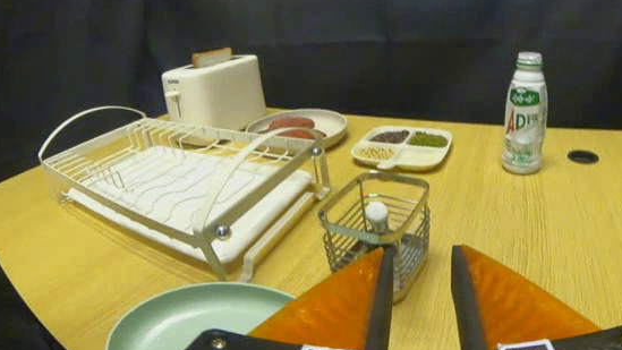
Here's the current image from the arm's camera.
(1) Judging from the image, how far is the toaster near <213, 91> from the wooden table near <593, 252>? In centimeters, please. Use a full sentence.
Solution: distance from the toaster near <213, 91> to the wooden table near <593, 252> is roughly 66.9 centimetres
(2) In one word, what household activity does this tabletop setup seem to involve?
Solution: Kitchen
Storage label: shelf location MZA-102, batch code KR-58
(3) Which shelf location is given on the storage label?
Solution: MZA-102
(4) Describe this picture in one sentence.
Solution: An orange-and-black gripper reaches over a wooden table holding a dish rack, a toaster with bread, a wire basket, plates, a divided dish of food and a white and green bottle.
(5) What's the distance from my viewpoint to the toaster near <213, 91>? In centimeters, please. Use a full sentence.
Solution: The toaster near <213, 91> has a depth from the camera of 68.4 centimetres.
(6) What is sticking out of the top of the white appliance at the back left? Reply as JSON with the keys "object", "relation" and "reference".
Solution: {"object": "slice of bread", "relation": "in", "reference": "toaster"}
